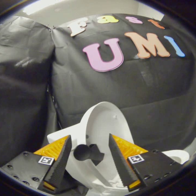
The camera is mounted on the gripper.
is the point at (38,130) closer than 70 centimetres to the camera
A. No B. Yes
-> B
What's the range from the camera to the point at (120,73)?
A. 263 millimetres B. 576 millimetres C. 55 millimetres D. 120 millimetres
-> B
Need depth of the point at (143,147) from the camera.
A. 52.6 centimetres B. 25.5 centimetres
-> A
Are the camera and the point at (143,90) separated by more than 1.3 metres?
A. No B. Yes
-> A
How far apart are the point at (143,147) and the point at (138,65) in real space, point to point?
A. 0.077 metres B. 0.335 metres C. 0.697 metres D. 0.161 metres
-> C
